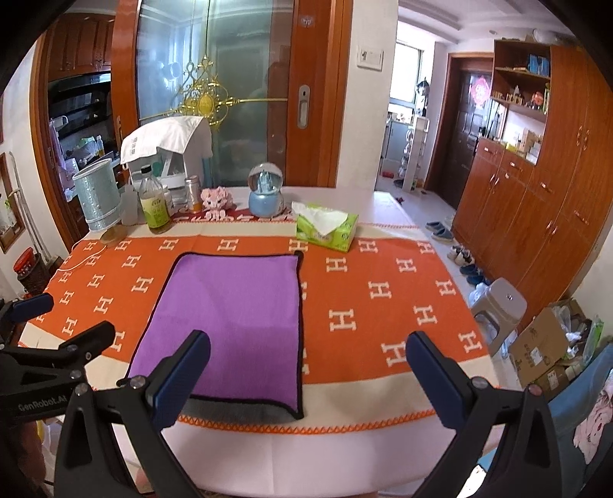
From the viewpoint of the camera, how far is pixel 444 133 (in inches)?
95.36

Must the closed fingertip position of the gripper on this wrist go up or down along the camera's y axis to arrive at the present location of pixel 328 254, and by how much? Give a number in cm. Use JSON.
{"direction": "up", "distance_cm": 5.7}

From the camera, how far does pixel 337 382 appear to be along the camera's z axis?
1.047 ft

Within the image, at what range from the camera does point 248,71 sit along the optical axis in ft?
1.914

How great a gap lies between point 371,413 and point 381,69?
3.059ft

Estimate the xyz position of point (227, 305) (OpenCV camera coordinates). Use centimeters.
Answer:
(-14.7, 7.8, 41.1)

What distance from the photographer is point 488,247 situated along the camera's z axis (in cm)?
153.9

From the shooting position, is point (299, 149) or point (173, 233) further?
point (299, 149)

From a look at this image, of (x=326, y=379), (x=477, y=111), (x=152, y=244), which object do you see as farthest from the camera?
(x=477, y=111)

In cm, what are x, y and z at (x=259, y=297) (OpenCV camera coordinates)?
(-8.9, 6.3, 43.1)

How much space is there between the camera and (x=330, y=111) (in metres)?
0.676

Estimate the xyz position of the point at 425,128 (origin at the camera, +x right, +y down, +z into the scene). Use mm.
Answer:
(1486, -1705, 2328)

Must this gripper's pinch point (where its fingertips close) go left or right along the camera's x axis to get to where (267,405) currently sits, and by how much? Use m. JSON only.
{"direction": "left", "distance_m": 0.052}

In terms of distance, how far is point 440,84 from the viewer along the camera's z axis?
6.716ft

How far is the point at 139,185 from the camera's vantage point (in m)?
0.614

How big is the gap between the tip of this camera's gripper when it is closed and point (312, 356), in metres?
0.249

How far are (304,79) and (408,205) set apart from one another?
2.275m

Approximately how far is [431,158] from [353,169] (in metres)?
2.670

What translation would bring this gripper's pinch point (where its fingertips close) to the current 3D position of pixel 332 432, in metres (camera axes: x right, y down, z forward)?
(0.034, 0.195, 0.130)

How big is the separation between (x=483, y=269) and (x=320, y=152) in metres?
1.756

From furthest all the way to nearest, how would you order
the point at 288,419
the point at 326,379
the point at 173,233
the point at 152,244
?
the point at 173,233 → the point at 152,244 → the point at 326,379 → the point at 288,419

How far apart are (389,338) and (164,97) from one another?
3.425 feet

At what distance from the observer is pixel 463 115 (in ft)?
6.793

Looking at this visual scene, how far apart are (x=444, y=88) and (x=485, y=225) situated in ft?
6.641

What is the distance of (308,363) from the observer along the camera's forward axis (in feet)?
1.123

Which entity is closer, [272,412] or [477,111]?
[272,412]

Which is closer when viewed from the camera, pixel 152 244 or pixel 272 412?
pixel 272 412
